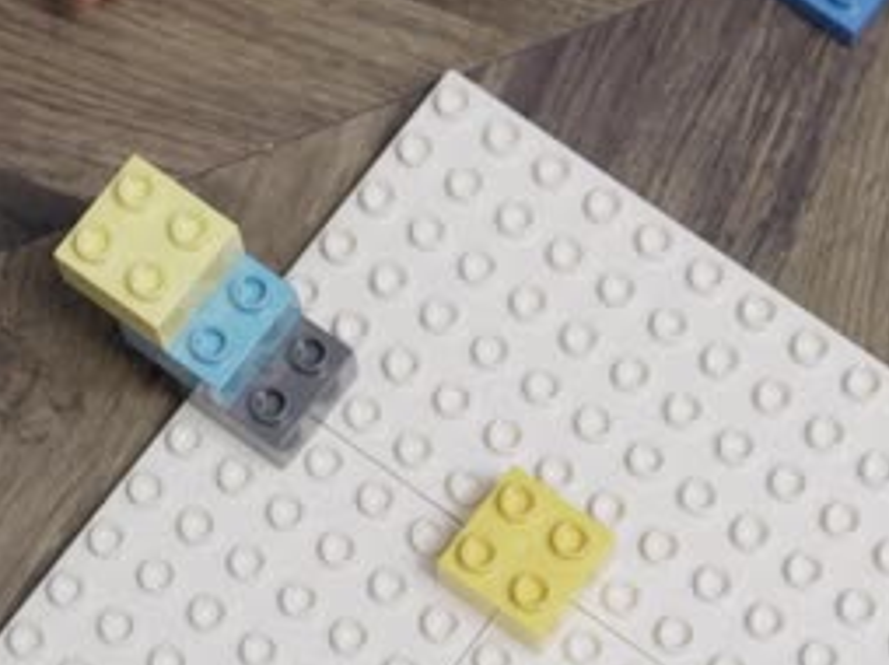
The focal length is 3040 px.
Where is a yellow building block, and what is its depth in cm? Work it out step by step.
Pixel: (148, 253)
Endpoints: (82, 222), (218, 281)
Apparent size = √((218 − 82)² + (281 − 222)²) = 148 px
Physical size ≈ 3.6 cm
Depth = focal length × physical size ÷ apparent size = 3040 × 3.6 ÷ 148 = 73.9 cm
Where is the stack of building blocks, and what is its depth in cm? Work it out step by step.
Pixel: (204, 309)
Endpoints: (96, 201), (320, 418)
Apparent size = √((320 − 96)² + (418 − 201)²) = 312 px
Physical size ≈ 7.7 cm
Depth = focal length × physical size ÷ apparent size = 3040 × 7.7 ÷ 312 = 75.0 cm
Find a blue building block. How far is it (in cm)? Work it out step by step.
Pixel: (229, 330)
Endpoints: (173, 376), (285, 281)
Apparent size = √((285 − 173)² + (376 − 281)²) = 147 px
Physical size ≈ 3.6 cm
Depth = focal length × physical size ÷ apparent size = 3040 × 3.6 ÷ 147 = 74.4 cm
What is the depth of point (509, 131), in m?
0.793
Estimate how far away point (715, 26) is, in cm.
80.0
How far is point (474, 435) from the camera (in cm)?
77.5
